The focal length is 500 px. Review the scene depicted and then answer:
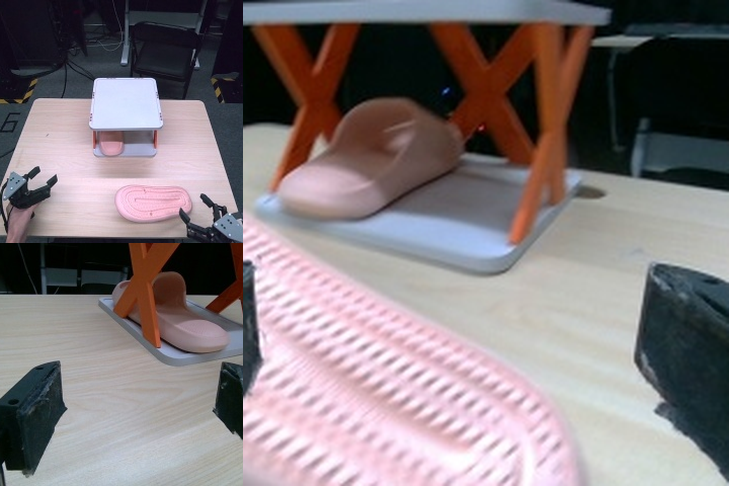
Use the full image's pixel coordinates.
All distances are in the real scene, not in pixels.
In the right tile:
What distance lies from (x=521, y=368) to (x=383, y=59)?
1645 millimetres

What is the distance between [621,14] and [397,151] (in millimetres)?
1822

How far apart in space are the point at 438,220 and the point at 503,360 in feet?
0.55

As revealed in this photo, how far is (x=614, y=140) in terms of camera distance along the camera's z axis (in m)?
2.25

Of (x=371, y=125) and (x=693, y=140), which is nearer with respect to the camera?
(x=371, y=125)

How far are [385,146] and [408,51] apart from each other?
1.29 metres

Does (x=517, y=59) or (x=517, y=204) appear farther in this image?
(x=517, y=59)

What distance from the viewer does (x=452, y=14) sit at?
0.991ft

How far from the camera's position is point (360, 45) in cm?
171.1

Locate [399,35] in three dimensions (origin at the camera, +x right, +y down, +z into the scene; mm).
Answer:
(-295, -698, 1680)

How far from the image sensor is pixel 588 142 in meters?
2.36

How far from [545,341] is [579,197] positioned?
0.27m

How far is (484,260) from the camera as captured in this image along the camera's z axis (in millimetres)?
350

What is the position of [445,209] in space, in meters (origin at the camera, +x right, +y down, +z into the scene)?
(-0.036, -0.029, 0.439)

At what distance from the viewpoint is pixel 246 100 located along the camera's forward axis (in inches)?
60.61

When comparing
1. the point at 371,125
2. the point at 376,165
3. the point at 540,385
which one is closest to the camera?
the point at 540,385

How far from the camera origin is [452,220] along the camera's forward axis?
41.0cm

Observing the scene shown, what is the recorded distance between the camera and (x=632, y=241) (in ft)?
1.42

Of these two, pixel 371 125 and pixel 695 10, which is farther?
pixel 695 10

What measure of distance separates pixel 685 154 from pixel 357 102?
1.23m

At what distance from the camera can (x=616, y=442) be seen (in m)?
0.22

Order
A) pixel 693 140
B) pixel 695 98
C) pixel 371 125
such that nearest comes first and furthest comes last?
pixel 371 125, pixel 695 98, pixel 693 140

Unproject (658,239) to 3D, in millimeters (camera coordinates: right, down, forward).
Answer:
(138, -3, 440)
